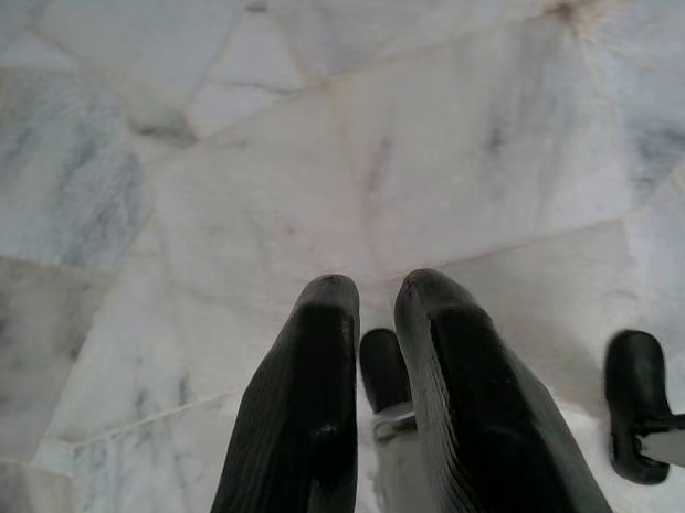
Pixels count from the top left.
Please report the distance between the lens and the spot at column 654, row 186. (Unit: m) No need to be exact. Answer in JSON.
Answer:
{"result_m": 0.63}
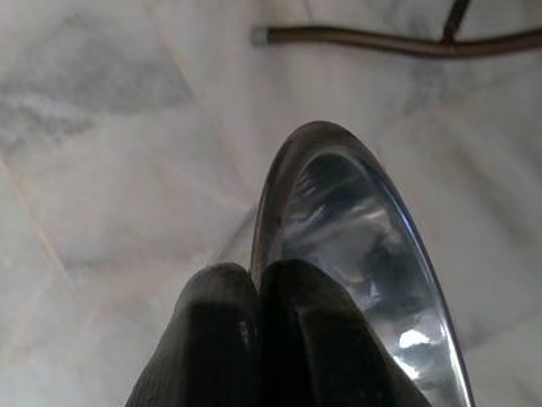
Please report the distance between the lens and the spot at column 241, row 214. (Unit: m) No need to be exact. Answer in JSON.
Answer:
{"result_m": 0.69}
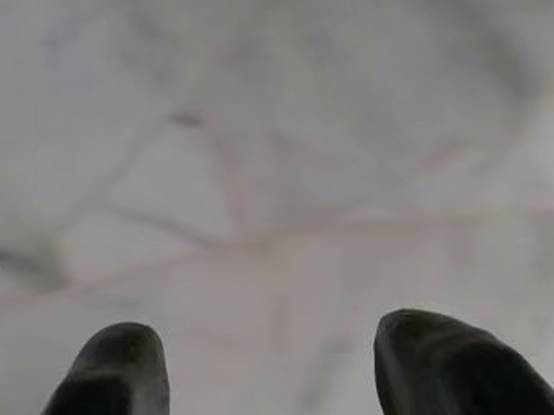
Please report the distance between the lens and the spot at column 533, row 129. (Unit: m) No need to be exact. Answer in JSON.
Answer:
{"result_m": 0.83}
